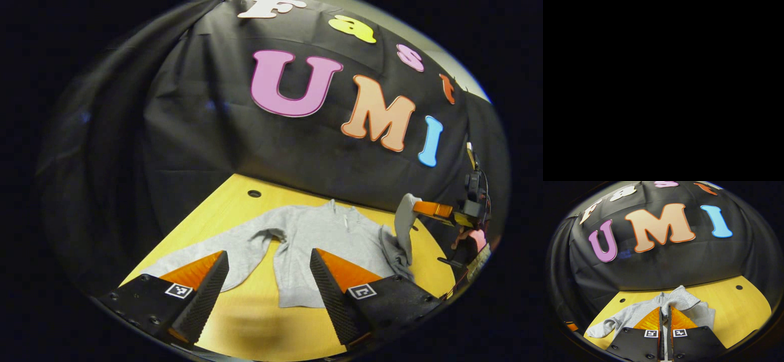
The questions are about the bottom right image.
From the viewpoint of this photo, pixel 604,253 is 473 millimetres away.
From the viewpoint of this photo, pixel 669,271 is 529 millimetres away.
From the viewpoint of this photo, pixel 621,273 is 549 millimetres away.
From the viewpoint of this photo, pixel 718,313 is 251 millimetres away.
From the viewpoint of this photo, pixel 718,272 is 487 millimetres away.
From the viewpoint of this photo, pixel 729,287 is 383 millimetres away.
